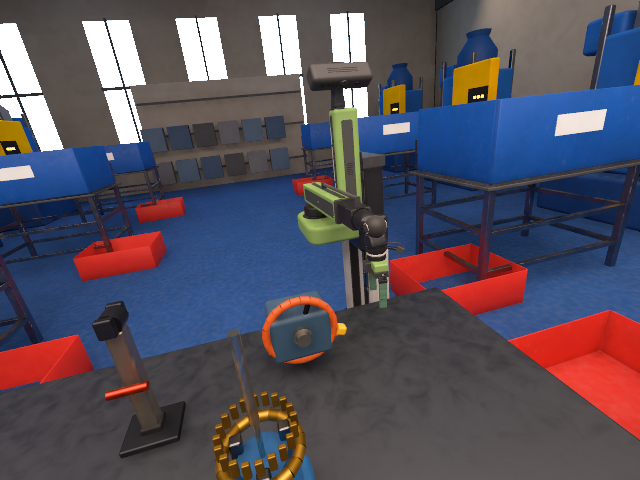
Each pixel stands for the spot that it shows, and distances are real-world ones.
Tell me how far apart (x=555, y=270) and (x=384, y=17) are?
10385 millimetres

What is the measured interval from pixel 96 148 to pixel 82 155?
49.5cm

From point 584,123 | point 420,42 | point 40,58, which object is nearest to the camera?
point 584,123

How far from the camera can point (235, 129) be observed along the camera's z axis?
917.7 cm

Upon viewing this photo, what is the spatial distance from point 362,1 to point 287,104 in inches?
158.72

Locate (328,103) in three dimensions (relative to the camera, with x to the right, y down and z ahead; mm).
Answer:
(288, -4624, 10373)

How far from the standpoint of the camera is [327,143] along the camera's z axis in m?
7.14

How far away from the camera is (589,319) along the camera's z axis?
1.75 meters

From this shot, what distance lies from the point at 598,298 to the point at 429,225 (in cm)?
212.5

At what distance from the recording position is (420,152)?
290.4 centimetres

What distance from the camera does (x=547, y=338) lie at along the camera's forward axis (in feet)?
5.60

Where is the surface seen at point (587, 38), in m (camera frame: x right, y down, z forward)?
(3.364, -2.534, 3.850)

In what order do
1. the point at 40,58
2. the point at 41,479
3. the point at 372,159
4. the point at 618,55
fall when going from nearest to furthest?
the point at 41,479
the point at 372,159
the point at 618,55
the point at 40,58

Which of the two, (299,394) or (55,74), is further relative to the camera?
(55,74)

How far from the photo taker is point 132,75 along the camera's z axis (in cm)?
862.4

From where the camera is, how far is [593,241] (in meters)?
3.31

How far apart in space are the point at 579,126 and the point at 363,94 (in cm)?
923.2

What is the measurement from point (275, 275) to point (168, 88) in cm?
808.5

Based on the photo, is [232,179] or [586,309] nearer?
[586,309]

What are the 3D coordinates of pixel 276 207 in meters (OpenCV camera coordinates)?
(-0.880, -0.657, 6.193)

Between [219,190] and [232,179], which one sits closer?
[219,190]

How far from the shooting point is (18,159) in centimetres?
358.0

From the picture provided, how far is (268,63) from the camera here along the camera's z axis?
9.40 meters
